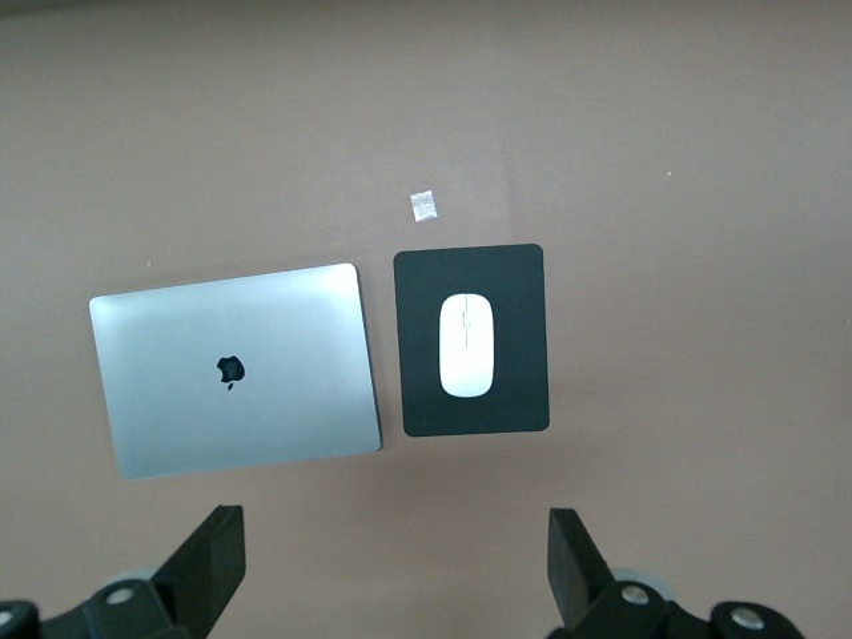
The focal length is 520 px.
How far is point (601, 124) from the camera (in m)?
0.545
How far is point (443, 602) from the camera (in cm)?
59.5
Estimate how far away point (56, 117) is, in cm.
56.1
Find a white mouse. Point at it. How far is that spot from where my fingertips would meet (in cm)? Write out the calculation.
Where the fingertips would meet: at (397, 520), depth ≈ 16.4 cm
White mouse: at (466, 352), depth ≈ 55.0 cm
Forward = object depth - fingertip depth = 55.0 - 16.4 = 38.6 cm
Right of the fingertips ≈ 4.9 cm
Down from the fingertips ≈ -3.4 cm
Total distance = √(forward² + right² + down²) = √(38.6² + 4.9² + (-3.4)²) = 39.1 cm
